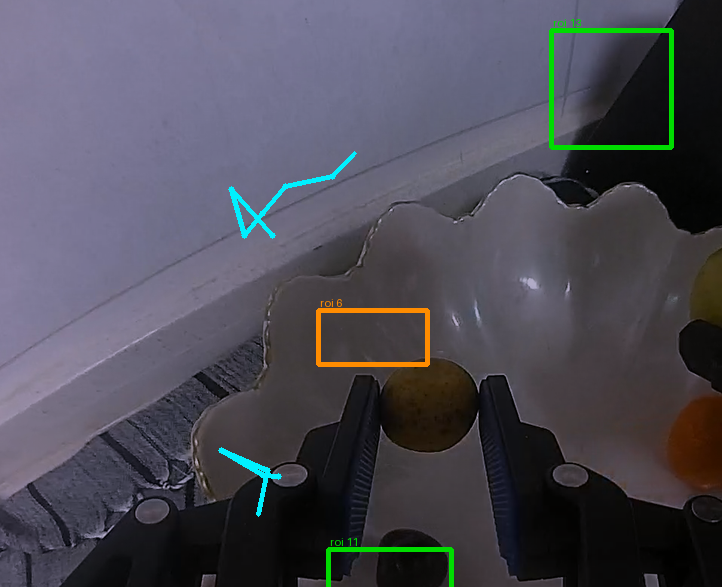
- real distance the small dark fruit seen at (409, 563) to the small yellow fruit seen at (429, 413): 7.5 cm
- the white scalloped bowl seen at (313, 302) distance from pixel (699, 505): 15.1 cm
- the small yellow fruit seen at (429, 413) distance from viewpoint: 11.4 cm
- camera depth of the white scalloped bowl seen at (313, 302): 18.4 cm
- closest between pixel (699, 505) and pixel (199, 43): pixel (699, 505)
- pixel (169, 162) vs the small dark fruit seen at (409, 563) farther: pixel (169, 162)
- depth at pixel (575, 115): 28.6 cm
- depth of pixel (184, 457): 21.0 cm
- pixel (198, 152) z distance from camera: 18.5 cm
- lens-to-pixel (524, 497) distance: 6.9 cm
